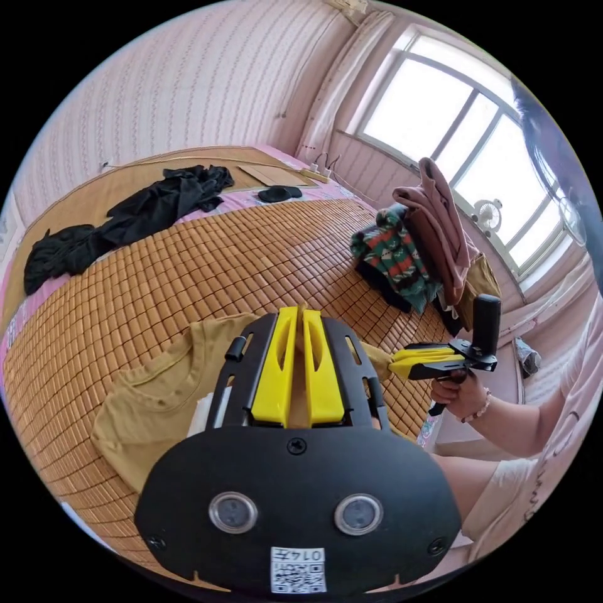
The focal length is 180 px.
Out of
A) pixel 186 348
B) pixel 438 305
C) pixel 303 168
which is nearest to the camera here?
pixel 186 348

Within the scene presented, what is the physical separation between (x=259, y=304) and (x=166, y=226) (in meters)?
0.42

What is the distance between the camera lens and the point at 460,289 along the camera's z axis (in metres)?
0.41

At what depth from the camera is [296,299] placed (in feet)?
1.47

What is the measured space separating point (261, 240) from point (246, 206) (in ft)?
0.74

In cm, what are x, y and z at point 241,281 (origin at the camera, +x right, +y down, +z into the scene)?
(-16.1, -6.6, 42.5)

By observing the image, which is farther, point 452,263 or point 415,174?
point 415,174

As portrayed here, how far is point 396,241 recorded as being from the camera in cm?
45.2

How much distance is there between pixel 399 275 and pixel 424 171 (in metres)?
0.33

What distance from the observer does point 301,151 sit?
146.1 centimetres

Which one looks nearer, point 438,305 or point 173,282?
point 173,282

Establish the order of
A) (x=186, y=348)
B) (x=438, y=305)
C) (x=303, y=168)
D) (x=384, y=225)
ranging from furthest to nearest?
(x=303, y=168)
(x=438, y=305)
(x=384, y=225)
(x=186, y=348)

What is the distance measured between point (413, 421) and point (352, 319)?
0.33 m

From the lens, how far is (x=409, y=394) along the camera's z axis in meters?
0.40

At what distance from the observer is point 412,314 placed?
57.8 centimetres

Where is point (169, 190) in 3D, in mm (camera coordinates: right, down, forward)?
(-498, -430, 448)

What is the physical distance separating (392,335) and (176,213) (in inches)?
31.06

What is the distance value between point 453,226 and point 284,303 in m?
0.51

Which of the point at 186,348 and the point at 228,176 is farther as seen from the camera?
the point at 228,176

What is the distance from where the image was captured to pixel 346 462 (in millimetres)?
41

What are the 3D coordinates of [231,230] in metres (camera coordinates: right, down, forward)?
(-0.240, -0.250, 0.514)

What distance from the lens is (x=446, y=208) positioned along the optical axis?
14.06 inches

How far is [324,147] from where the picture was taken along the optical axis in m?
1.49
